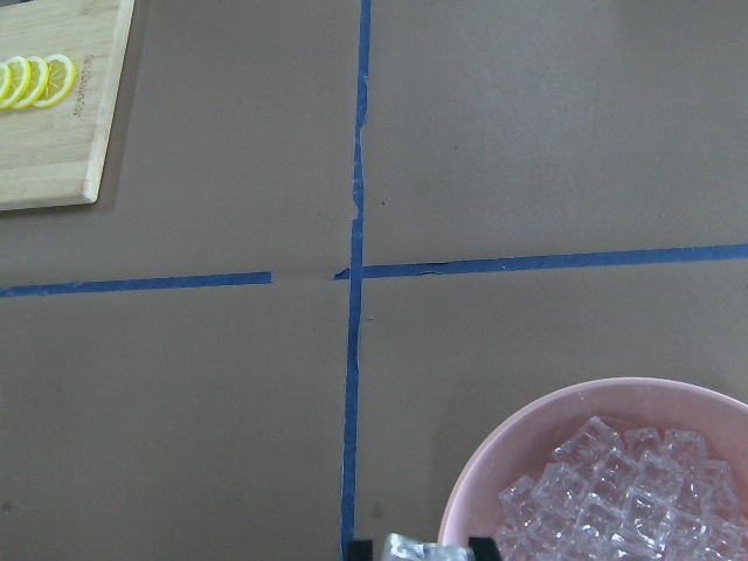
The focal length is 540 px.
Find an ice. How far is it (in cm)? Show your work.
Position in the image: (639, 441)
Edge pixels: (625, 447), (659, 438)
Span in the image = sqrt((659 - 625)^2 + (447 - 438)^2) = 35 px
True span: about 2.0 cm
Distance from the camera = focal length * true span / span in the image = 540 * 2.0 / 35 = 30.9 cm
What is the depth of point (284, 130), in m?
0.485
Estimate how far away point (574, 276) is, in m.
0.390
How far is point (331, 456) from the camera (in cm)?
39.6
